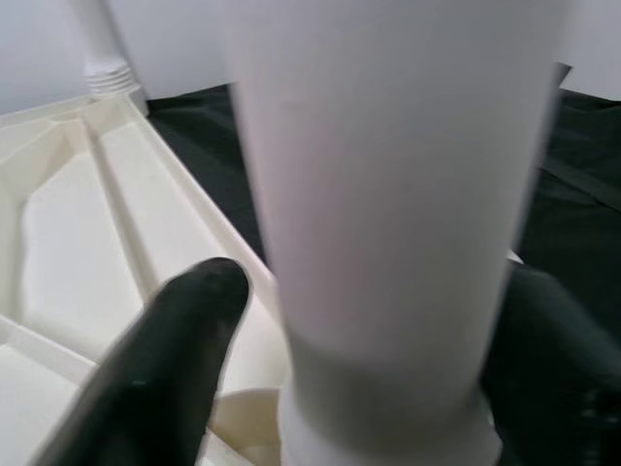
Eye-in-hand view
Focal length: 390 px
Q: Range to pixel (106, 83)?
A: Maybe 38.8 cm.
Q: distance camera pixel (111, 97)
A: Maybe 39.3 cm.
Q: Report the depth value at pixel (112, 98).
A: About 39.4 cm from the camera.
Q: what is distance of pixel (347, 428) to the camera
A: Estimated at 6.6 cm.
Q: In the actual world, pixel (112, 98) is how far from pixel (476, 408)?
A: Looks like 42.7 cm.
